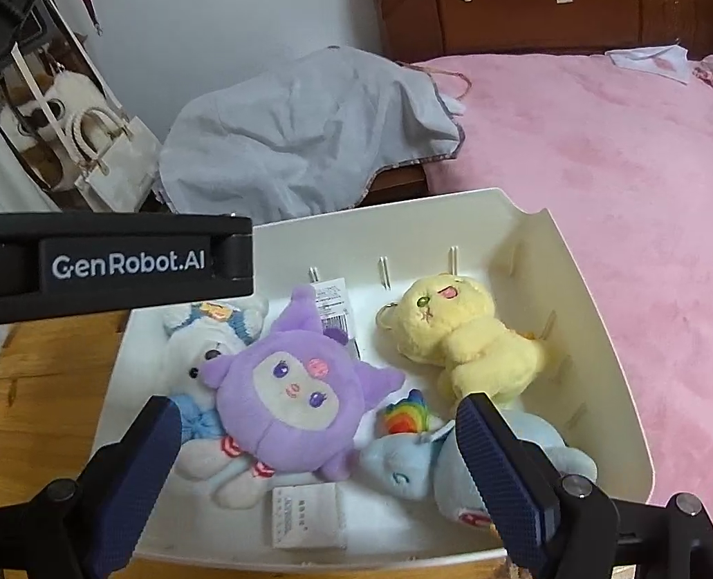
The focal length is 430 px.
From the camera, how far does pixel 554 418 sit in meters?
0.26

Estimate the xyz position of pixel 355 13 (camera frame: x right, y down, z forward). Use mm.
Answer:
(10, -681, 896)

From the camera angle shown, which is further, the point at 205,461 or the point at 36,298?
the point at 205,461

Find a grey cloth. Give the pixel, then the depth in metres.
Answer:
[306, 130], 0.711 metres

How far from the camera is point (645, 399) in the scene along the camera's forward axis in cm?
36.7

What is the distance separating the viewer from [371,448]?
22.7 centimetres

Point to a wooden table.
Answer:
(50, 379)

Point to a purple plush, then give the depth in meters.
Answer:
(292, 392), 0.240 meters

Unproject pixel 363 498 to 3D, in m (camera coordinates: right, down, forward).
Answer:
(0.007, 0.137, 0.257)

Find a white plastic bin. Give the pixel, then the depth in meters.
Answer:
(582, 297), 0.236 meters

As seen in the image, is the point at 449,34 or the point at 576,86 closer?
the point at 576,86

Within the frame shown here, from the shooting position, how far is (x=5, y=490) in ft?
0.92

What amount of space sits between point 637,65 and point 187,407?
3.945 feet

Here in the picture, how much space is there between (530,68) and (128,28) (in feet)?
3.21

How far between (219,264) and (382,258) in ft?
0.84

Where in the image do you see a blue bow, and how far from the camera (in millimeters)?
[197, 419], 276 millimeters

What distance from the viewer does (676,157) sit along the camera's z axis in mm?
595

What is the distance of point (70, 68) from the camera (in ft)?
2.03

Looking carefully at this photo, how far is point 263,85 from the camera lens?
2.511 ft

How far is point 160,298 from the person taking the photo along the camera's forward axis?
0.08 metres

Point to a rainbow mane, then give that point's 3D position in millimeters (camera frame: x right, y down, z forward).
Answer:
[406,417], at (31, 76, 246)

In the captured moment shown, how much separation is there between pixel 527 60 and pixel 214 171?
0.75 m

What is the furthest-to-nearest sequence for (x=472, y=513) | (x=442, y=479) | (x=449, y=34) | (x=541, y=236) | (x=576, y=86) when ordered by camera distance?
1. (x=449, y=34)
2. (x=576, y=86)
3. (x=541, y=236)
4. (x=442, y=479)
5. (x=472, y=513)
